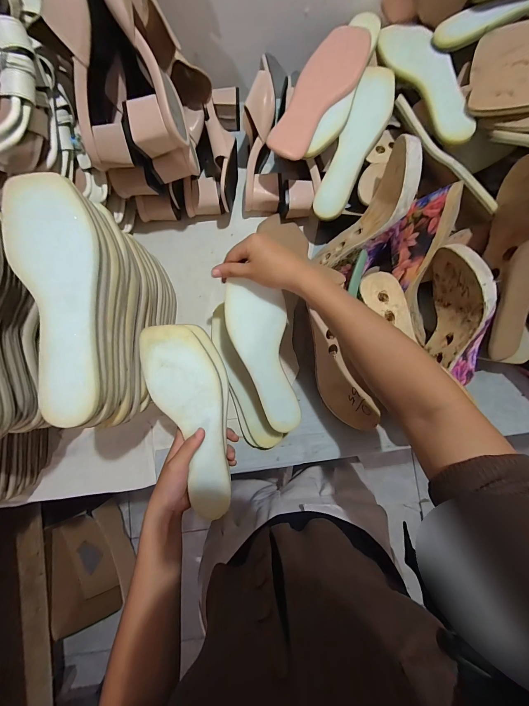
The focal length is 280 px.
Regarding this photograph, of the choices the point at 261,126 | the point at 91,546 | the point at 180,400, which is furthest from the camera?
the point at 91,546

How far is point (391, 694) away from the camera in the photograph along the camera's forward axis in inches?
6.53

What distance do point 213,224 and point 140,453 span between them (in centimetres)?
41.9

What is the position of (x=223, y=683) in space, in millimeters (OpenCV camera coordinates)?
(-28, 223, 190)

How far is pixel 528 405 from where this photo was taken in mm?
485

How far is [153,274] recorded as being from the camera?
15.88 inches

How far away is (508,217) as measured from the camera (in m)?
0.381

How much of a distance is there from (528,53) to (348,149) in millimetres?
235

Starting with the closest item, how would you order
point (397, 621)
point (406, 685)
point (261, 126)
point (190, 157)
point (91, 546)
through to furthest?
point (406, 685) → point (397, 621) → point (190, 157) → point (261, 126) → point (91, 546)

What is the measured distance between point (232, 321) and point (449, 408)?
0.265 m

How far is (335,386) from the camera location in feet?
1.542

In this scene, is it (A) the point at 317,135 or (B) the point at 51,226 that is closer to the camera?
(B) the point at 51,226

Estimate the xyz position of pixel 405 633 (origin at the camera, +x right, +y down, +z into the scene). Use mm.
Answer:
(97, 192, 194)

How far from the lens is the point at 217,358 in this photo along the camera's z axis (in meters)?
0.362

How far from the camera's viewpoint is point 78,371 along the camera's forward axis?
0.836 ft

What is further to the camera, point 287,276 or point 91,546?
point 91,546

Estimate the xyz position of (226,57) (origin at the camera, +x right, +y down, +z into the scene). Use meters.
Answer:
(-0.065, -0.500, 0.478)

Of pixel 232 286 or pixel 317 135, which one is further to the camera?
pixel 317 135

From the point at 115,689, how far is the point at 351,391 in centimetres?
43.5

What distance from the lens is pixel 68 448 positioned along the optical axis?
46.2 cm

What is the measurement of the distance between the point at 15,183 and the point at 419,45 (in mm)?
591

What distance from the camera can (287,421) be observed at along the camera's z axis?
1.324ft

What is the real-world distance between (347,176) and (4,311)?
0.487 meters
